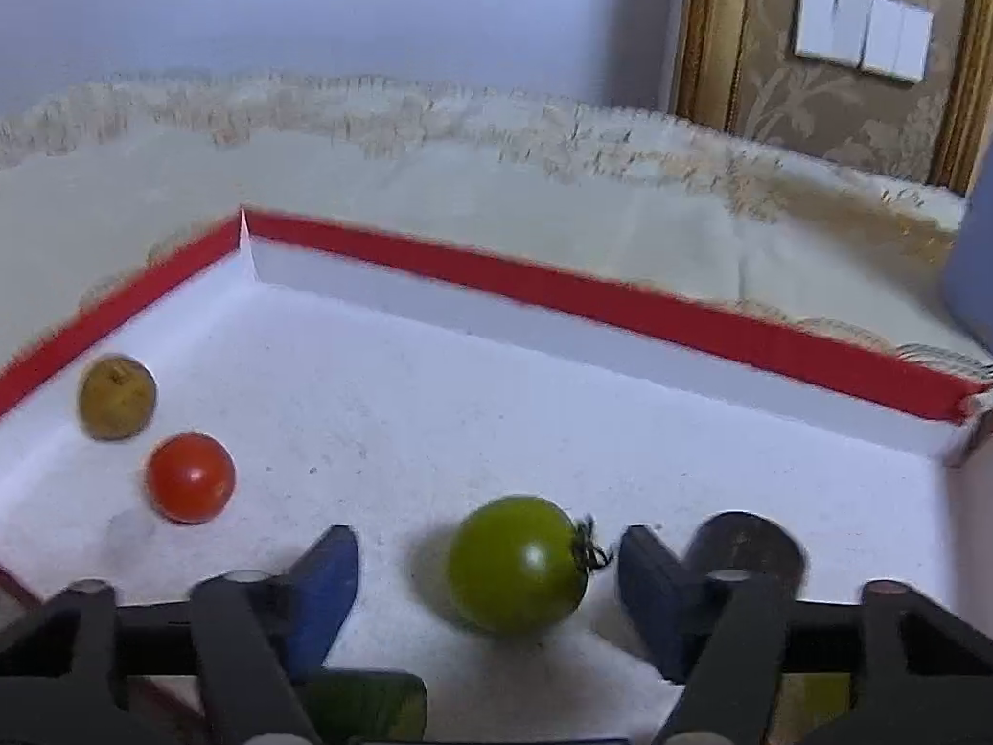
Q1. If the green tomato @ (521,559) were nudged slightly rightward in the image, would it get farther sideways from the red cherry tomato @ (191,477)?
A1. Yes.

Q2. Suppose the green tomato @ (521,559) is moved to where the red cherry tomato @ (191,477) now sits. Which way does it go in the image, right or left?
A2. Left.

